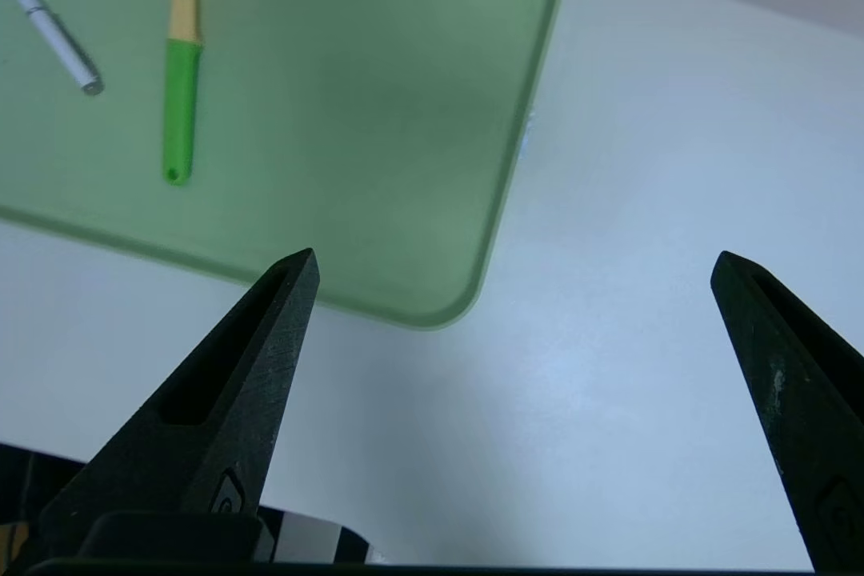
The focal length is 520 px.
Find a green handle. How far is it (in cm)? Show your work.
Position in the image: (181, 50)
Endpoints: (172, 184), (184, 41)
Size in the image = √((184 − 172)² + (184 − 41)²) = 144 px
True size ≈ 7.7 cm
Depth = focal length × true size ÷ size in the image = 520 × 7.7 ÷ 144 = 27.8 cm
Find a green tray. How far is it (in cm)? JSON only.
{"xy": [366, 93], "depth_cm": 29.2}
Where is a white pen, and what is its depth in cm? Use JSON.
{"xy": [46, 25], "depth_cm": 27.7}
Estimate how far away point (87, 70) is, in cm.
28.2
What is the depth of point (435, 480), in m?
0.332
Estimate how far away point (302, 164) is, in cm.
29.8
